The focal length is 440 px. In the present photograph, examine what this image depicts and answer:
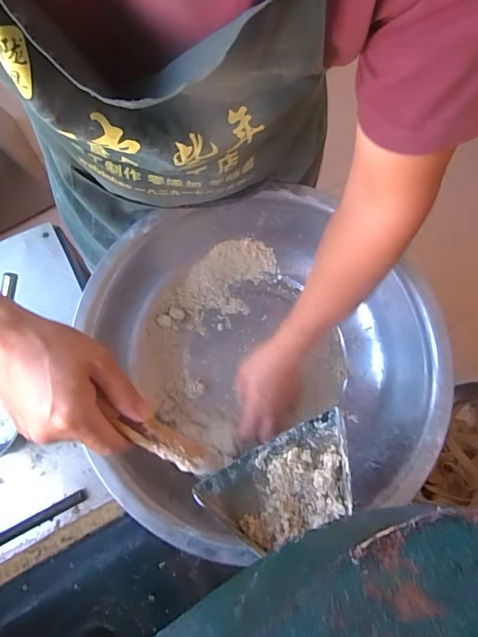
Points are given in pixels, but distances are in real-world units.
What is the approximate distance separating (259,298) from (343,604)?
1.681 ft

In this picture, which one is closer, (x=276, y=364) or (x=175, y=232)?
(x=276, y=364)

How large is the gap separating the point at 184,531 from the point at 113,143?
40.0 centimetres

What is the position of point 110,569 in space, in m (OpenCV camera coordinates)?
(-0.200, 0.382, 0.731)

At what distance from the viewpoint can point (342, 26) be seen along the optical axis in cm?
24.4

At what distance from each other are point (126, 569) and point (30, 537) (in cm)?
18.1

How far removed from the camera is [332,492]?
47.4 centimetres

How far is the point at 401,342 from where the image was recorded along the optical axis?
0.59 meters

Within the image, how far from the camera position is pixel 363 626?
0.19 meters

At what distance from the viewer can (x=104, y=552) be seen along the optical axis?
74.5cm

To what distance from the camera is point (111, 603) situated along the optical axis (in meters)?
0.71

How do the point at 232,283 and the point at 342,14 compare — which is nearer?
the point at 342,14

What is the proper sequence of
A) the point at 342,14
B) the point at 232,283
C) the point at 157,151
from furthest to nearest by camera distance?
the point at 232,283 → the point at 157,151 → the point at 342,14

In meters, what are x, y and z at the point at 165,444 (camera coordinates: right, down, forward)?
(-0.060, 0.100, 0.374)

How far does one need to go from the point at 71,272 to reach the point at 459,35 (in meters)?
0.79

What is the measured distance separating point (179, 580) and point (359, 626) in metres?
0.63

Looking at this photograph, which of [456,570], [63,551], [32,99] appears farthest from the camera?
[63,551]

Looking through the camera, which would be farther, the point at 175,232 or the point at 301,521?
the point at 175,232

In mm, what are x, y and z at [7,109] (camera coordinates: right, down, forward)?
(-703, -637, 1260)

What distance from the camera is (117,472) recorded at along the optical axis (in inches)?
20.00

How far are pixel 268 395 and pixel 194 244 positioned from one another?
0.25 meters

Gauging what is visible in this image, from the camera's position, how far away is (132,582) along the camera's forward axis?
0.72 m

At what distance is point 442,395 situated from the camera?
53.5 centimetres
